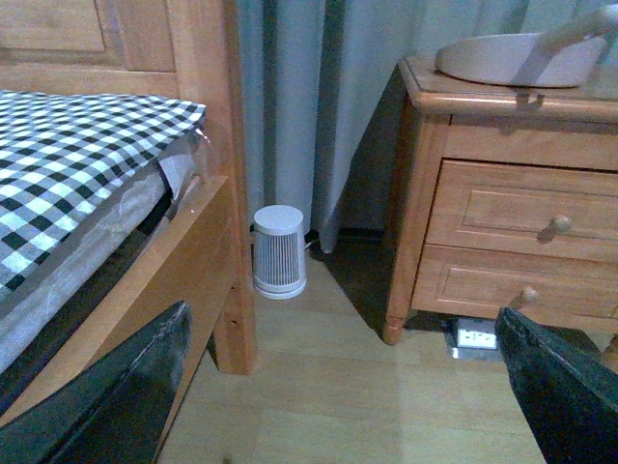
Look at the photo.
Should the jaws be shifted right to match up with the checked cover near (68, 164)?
No.
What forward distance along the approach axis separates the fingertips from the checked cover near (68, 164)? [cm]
17.7 cm along the approach axis.
